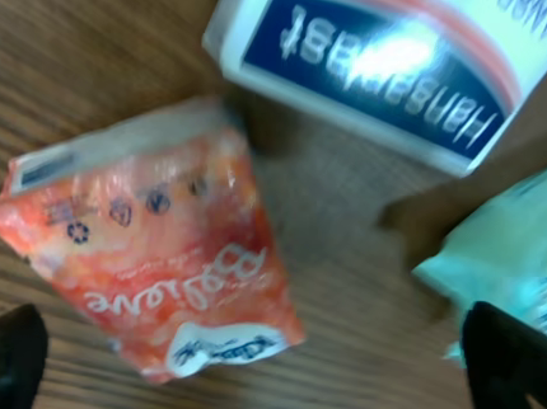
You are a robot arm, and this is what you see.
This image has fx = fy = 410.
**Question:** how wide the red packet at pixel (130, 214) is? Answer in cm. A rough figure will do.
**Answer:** Around 5 centimetres, I'd say.

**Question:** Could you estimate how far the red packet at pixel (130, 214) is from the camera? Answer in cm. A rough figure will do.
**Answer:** Approximately 8 centimetres.

